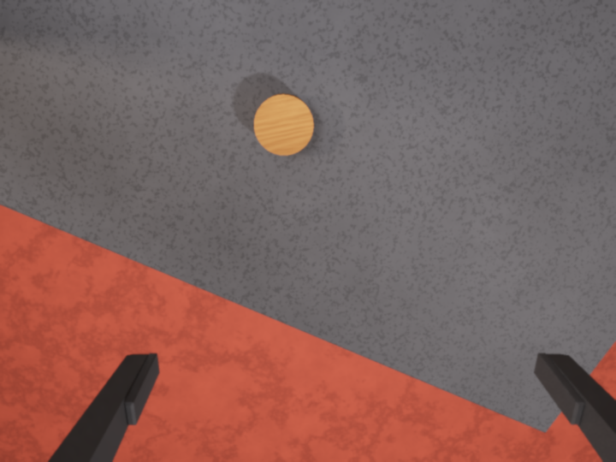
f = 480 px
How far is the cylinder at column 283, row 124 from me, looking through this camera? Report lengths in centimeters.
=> 35.7
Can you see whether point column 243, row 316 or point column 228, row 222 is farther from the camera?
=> point column 243, row 316
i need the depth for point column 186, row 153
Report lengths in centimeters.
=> 38.7
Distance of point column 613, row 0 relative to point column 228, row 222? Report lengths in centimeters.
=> 34.5
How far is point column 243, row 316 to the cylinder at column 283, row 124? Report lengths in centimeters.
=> 108.8
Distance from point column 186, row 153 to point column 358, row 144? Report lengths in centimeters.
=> 13.9
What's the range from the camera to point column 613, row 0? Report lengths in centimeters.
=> 36.3
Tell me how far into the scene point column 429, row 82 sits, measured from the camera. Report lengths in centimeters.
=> 37.6
